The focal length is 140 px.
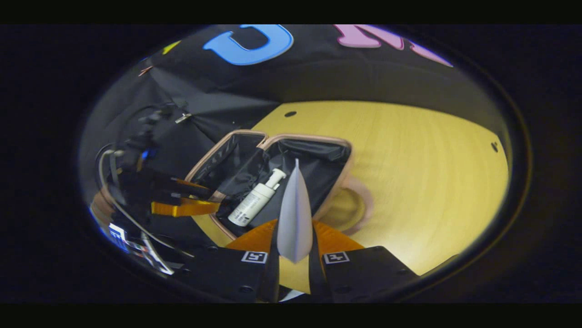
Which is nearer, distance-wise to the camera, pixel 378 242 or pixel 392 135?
pixel 378 242

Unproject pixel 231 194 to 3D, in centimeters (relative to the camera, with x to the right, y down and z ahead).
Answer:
(-15.8, 5.7, 33.4)

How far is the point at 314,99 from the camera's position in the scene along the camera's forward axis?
1.725 ft

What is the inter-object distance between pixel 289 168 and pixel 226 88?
22.32 inches

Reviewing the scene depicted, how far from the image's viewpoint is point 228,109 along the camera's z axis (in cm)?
56.1

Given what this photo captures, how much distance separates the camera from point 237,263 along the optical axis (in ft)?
0.186

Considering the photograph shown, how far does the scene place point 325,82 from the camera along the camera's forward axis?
1.290ft

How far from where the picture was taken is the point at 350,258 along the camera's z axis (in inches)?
2.45

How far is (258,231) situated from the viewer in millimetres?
112

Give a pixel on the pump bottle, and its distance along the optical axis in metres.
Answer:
[254,205], 0.300 metres

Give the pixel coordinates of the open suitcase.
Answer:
(338, 171)

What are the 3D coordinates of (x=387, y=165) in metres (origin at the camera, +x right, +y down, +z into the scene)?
(0.228, -0.027, 0.266)

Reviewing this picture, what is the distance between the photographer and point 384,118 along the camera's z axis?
0.334 meters

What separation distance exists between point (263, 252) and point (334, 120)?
18.86 inches

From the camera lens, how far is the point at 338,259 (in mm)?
63

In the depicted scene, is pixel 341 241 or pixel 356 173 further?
pixel 356 173

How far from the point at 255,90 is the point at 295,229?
0.627 metres

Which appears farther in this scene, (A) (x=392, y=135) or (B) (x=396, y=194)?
(A) (x=392, y=135)

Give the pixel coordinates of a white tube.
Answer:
[294,214]

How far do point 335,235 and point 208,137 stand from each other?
803 millimetres
